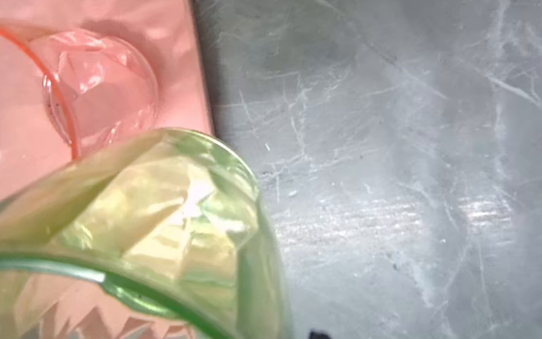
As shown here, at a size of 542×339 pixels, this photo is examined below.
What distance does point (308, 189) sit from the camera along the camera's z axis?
251 mm

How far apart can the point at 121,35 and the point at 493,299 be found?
0.229 m

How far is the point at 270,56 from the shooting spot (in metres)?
0.235

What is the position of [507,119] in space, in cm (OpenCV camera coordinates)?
(11.3, -2.3, 22.1)

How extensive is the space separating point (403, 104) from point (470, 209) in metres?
0.059

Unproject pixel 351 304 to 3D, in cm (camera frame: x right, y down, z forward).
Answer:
(4.4, 6.6, 26.5)

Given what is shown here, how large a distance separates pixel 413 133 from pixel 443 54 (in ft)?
0.128

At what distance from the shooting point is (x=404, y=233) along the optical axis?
248 mm

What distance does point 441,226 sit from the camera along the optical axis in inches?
9.55

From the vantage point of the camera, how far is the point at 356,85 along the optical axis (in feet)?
0.755

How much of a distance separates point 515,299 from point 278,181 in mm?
130

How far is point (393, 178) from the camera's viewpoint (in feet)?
0.788

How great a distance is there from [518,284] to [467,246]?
0.030 m

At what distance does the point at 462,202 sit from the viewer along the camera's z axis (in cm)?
23.7

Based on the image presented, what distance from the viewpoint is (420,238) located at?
247mm

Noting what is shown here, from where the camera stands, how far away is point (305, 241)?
260mm

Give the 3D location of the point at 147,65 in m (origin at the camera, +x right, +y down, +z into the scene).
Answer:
(-0.063, -0.052, 0.245)

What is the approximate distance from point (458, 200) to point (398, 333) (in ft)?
0.249
